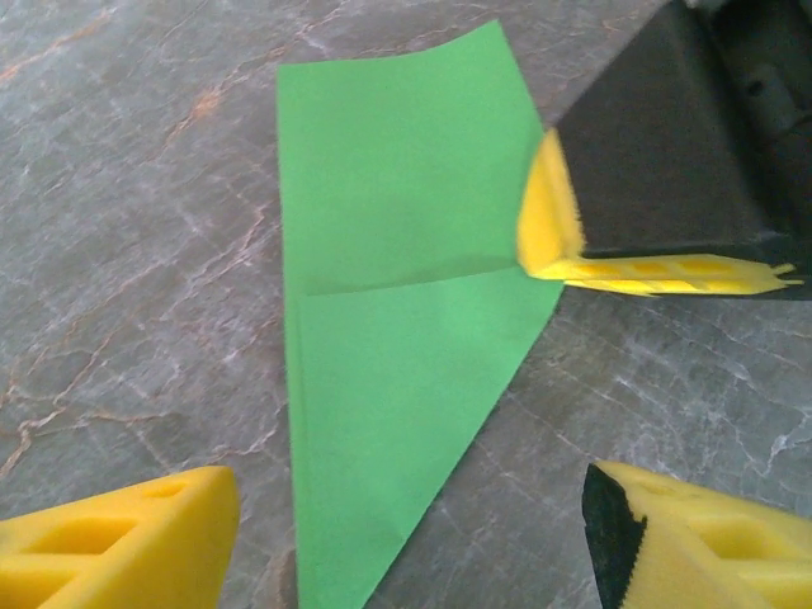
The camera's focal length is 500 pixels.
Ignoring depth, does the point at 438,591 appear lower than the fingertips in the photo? Yes.
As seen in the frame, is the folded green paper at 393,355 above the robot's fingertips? Yes.
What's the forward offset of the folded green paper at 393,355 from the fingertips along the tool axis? The folded green paper at 393,355 is 0.064 m ahead.
